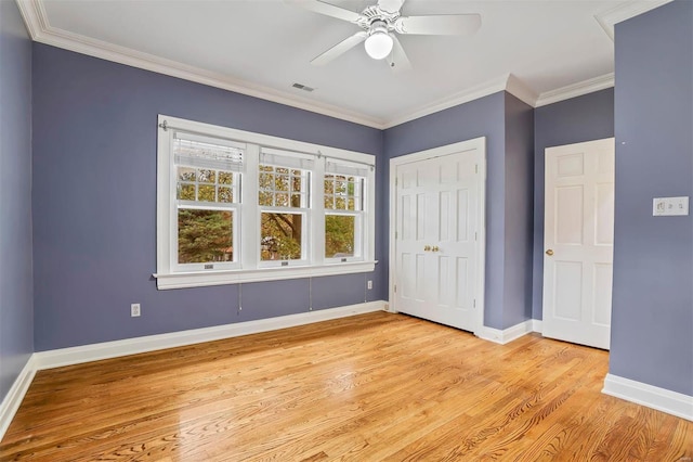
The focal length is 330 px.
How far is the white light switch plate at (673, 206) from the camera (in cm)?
211.7
